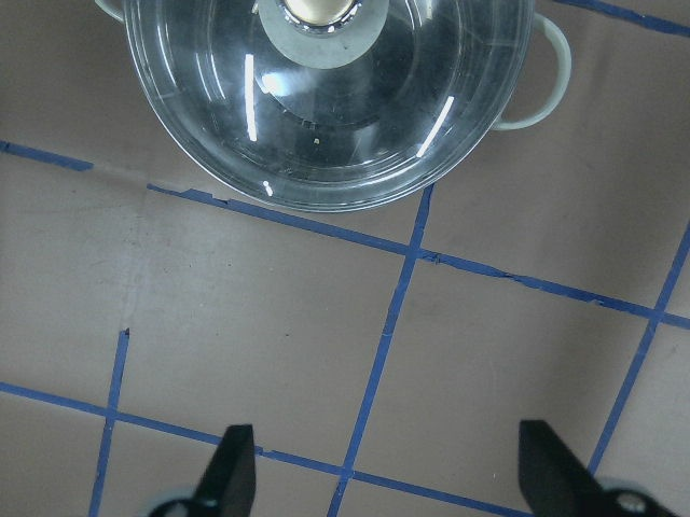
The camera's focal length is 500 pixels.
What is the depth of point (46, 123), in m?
0.45
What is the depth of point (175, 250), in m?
0.47
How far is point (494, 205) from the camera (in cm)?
44.7
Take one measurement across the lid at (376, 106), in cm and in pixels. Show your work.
Real span ≈ 21.3 cm
Opposite edges: (152, 106), (504, 106)
Span in the image = 504 - 152 = 352 px
